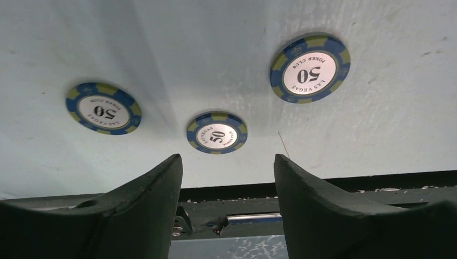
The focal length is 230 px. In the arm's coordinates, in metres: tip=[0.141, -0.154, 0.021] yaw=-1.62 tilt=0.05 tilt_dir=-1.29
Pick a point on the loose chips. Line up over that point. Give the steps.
Loose chips: pixel (217, 132)
Spot straight below the gripper: (226, 140)
Offset right in the image ≈ -0.005 m
Offset up in the image ≈ 0.009 m
Image right, in the arm's axes = (cos(yaw), sin(yaw)) = (cos(-1.62), sin(-1.62)) = (-0.049, -0.999)
Image up, in the arm's axes = (-sin(yaw), cos(yaw)) = (0.999, -0.049)
Move = offset right × image right + offset up × image up = -0.005 × (-0.049, -0.999) + 0.009 × (0.999, -0.049) = (0.009, 0.005) m
Target = tip + move = (0.141, -0.154) + (0.009, 0.005) = (0.150, -0.149) m
Distance to move = √(0.009² + 0.005²) = 0.010 m
Lined up before moving (within 0.02 m)? 0.010 < 0.02, so yes
